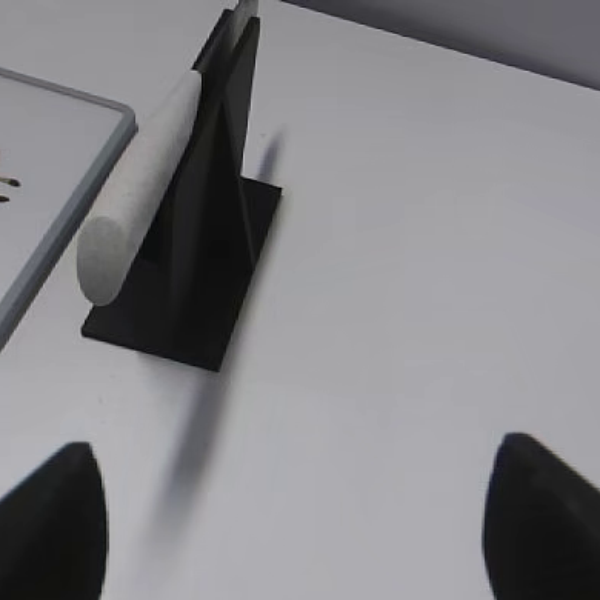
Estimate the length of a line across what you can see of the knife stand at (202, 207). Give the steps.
Physical size ~ 17.1 cm
Endpoints: (148, 353), (253, 73)
Size in the image = sqrt((253 - 148)**2 + (353 - 73)**2) = 299 px
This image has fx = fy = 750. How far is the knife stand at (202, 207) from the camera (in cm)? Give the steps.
Depth = focal length * physical size / size in the image = 750 * 17.1 / 299 = 42.9 cm
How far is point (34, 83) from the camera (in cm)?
52.5
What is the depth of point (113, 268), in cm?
26.9
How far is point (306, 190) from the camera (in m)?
0.522
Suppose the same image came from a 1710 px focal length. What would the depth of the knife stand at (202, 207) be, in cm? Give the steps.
Depth = focal length * physical size / size in the image = 1710 * 17.1 / 299 = 97.8 cm
